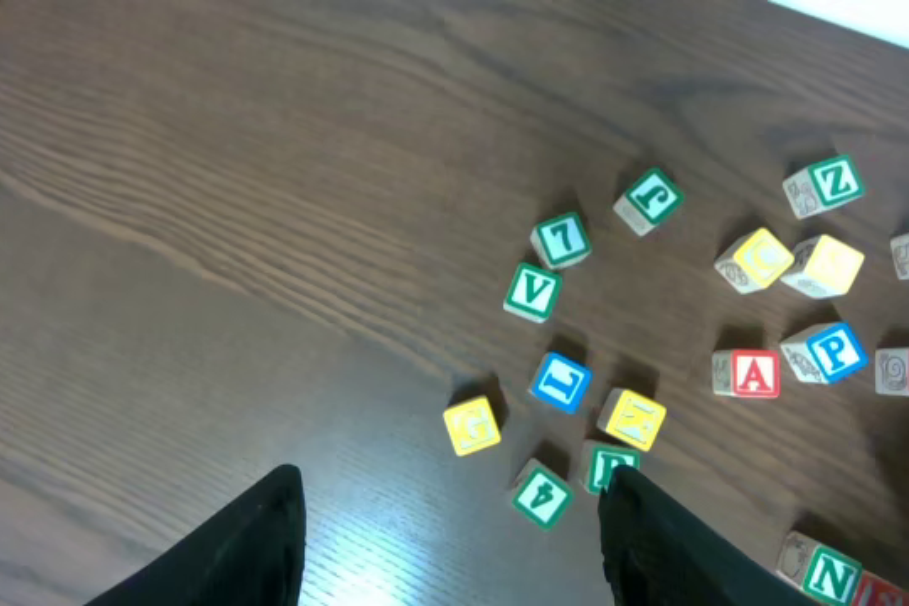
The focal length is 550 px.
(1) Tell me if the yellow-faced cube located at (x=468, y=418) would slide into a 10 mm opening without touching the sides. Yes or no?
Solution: No
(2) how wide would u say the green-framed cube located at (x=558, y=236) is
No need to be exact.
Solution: About 34 mm.
